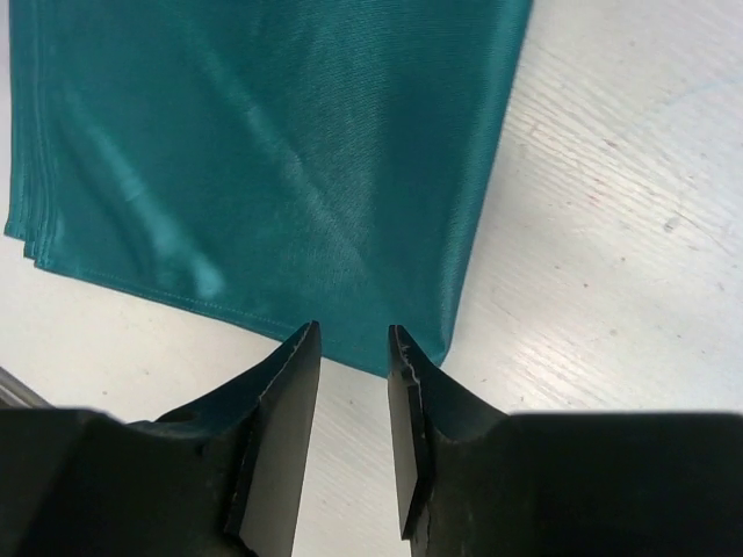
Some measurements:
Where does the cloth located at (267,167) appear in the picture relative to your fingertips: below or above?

Above

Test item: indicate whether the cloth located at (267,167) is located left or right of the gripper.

Left

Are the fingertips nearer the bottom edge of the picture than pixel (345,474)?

No

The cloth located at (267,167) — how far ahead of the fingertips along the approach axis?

About 9.7 cm

